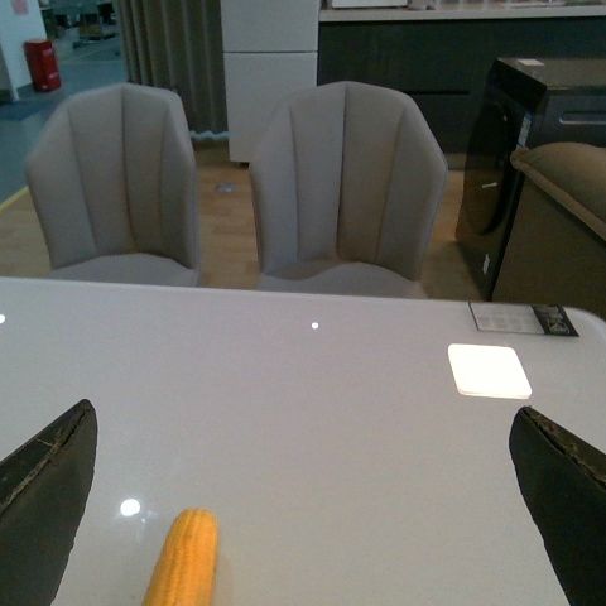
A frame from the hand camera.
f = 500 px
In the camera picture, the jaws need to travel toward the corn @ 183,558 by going down.
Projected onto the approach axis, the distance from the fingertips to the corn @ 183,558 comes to 15.4 centimetres.
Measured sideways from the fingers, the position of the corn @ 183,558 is 6.7 centimetres to the left.
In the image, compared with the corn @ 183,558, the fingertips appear higher.
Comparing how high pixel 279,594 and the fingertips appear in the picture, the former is lower.
